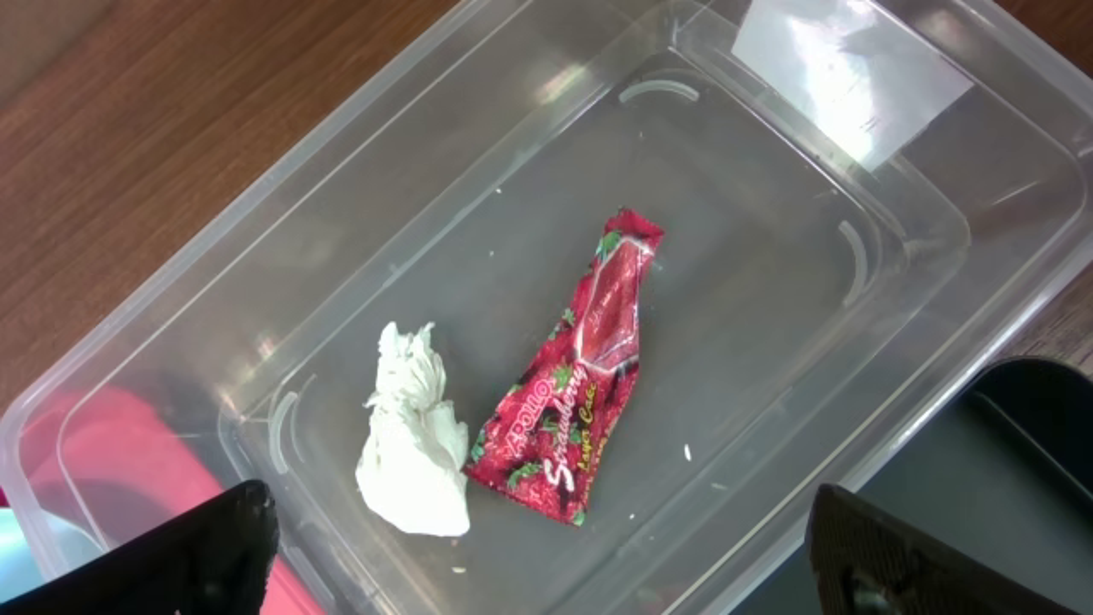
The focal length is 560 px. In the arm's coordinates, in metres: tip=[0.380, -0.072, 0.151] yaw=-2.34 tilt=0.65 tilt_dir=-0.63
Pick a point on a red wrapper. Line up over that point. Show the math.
Red wrapper: pixel (572, 402)
Where the gripper would land: (579, 458)
Offset right in the image ≈ -0.002 m
Offset up in the image ≈ 0.024 m
Image right, in the arm's axes = (cos(yaw), sin(yaw)) = (cos(-2.34), sin(-2.34)) = (-0.696, -0.718)
Image up, in the arm's axes = (-sin(yaw), cos(yaw)) = (0.718, -0.696)
Move = offset right × image right + offset up × image up = -0.002 × (-0.696, -0.718) + 0.024 × (0.718, -0.696) = (0.019, -0.015) m
Target = tip + move = (0.380, -0.072) + (0.019, -0.015) = (0.399, -0.087) m
Distance to move = √(0.019² + (-0.015)²) = 0.024 m
Already lined up (within 0.02 m)? 0.024 ≥ 0.02, so no
